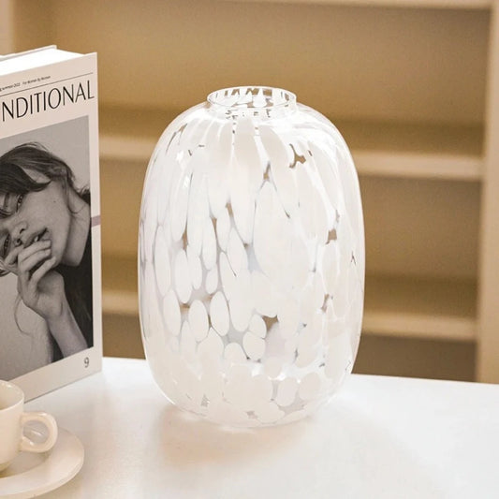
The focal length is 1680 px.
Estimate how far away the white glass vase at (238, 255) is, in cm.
119.5
